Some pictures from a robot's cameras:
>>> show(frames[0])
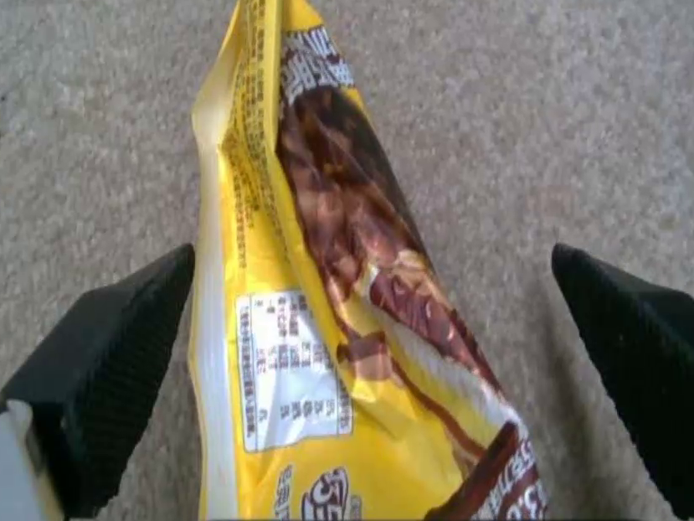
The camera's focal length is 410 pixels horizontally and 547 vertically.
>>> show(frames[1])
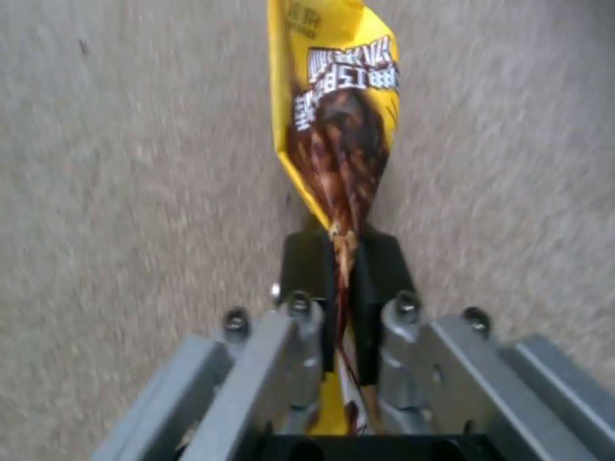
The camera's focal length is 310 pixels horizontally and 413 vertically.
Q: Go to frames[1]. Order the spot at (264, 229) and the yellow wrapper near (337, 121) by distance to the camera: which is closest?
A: yellow wrapper near (337, 121)
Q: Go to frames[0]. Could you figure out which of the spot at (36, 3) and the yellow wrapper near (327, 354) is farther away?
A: spot at (36, 3)
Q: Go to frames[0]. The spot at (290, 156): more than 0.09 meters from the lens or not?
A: Yes.
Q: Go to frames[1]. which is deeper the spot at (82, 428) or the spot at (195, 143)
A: spot at (195, 143)
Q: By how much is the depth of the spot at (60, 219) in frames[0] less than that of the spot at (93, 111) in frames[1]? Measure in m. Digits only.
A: 0.042
